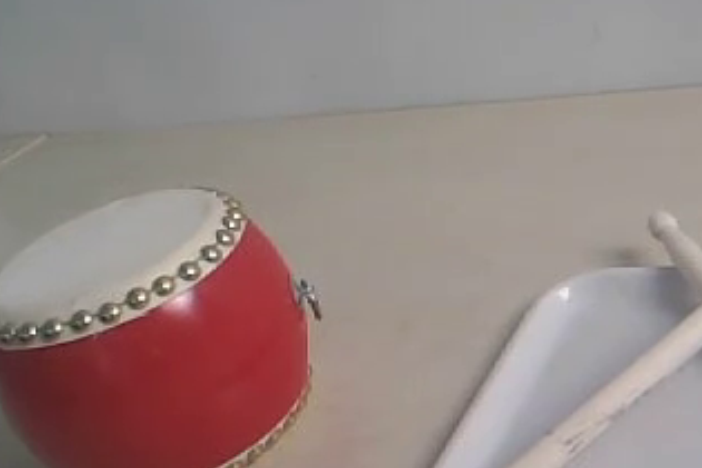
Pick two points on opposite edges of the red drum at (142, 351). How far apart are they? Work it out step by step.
Physical span: about 13.1 cm
Edge pixels: (19, 434), (282, 258)
Apparent span = sqrt((282 - 19)^2 + (434 - 258)^2) = 316 px
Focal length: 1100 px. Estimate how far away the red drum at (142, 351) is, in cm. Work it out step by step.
Distance from the camera = focal length * physical span / apparent span = 1100 * 13.1 / 316 = 45.6 cm
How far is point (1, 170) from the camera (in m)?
0.997
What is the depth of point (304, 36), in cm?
83.7
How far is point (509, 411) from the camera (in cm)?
47.5
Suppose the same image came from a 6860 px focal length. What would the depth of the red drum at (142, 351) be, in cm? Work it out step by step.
Distance from the camera = focal length * physical span / apparent span = 6860 * 13.1 / 316 = 284.4 cm
